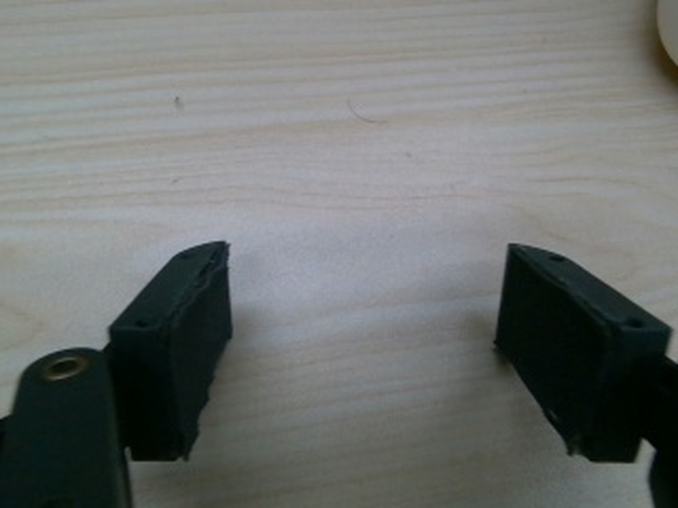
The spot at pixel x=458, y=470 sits 94 millimetres from the camera.
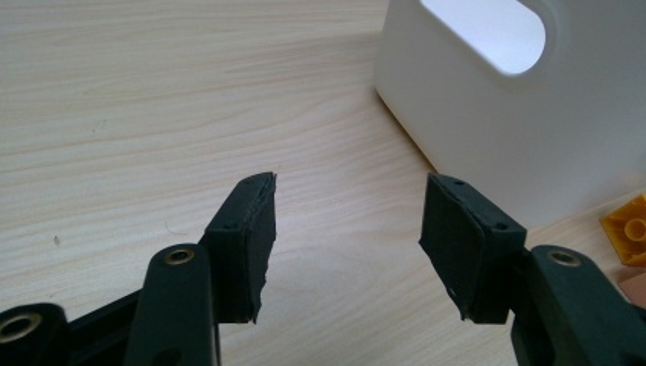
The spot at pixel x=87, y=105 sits 222 millimetres from the camera.
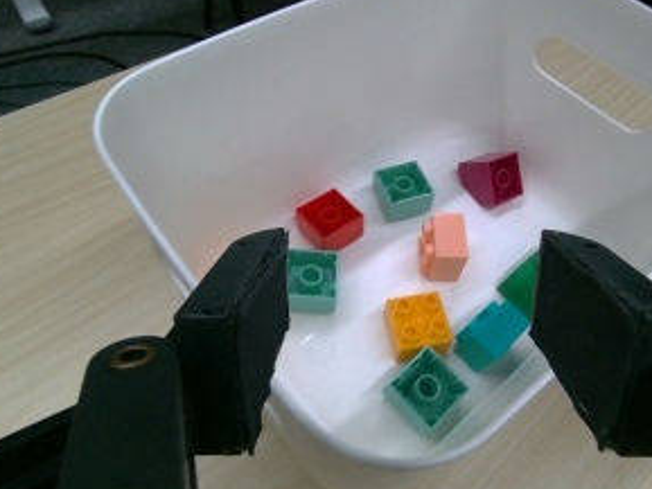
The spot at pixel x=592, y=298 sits 78 millimetres from the camera.
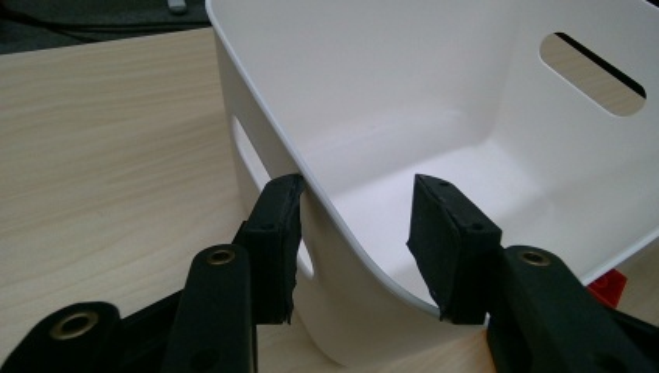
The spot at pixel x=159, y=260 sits 222 millimetres from the camera.
